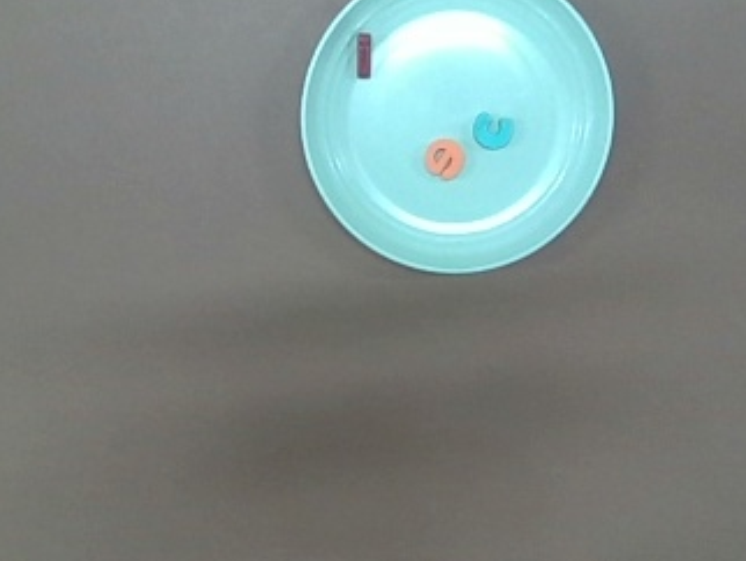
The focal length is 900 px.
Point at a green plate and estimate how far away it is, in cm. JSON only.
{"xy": [478, 40], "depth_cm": 57.6}
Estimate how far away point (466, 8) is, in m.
0.570
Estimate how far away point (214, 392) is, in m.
0.627
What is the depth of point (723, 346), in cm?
61.8
